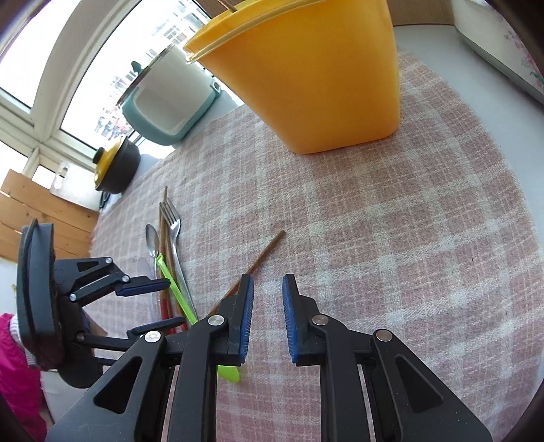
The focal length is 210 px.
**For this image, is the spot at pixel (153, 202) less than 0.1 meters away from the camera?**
Nope.

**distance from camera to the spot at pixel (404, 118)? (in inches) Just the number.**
5.8

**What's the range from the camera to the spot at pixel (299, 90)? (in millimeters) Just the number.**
113

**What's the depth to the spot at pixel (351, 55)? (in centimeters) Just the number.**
8.2

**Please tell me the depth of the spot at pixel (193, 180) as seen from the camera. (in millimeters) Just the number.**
272

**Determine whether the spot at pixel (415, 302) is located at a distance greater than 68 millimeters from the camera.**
Yep.

